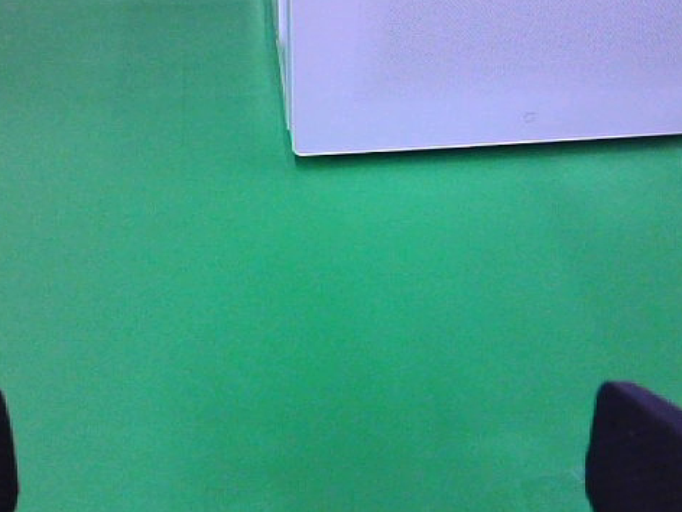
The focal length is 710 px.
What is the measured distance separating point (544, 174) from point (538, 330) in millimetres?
146

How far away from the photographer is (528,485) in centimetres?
39.3

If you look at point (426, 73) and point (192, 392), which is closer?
point (192, 392)

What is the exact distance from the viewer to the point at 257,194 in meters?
0.528

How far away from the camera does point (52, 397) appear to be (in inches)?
16.36

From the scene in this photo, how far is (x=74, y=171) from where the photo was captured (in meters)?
0.538

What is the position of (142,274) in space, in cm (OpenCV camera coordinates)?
(-13.4, 1.2, 47.6)

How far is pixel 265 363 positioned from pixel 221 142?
20.8 cm

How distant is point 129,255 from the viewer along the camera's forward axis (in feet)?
1.595

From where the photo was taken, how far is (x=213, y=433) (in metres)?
0.404

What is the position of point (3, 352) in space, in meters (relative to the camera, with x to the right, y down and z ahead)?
(-0.208, 0.059, 0.434)

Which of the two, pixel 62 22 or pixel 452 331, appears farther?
pixel 62 22

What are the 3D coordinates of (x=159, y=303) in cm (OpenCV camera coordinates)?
(-11.9, 3.1, 46.1)

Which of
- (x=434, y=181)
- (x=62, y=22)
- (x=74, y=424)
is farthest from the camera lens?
(x=62, y=22)

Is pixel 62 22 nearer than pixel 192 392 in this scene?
No

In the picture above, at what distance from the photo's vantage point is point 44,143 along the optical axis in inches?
21.93

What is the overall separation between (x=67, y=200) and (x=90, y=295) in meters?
0.094

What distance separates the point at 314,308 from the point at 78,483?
0.567ft

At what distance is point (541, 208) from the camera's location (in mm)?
528

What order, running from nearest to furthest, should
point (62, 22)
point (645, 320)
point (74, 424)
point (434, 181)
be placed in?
1. point (74, 424)
2. point (645, 320)
3. point (434, 181)
4. point (62, 22)

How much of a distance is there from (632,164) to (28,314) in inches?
17.73

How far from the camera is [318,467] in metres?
0.394

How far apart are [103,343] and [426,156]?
279 millimetres
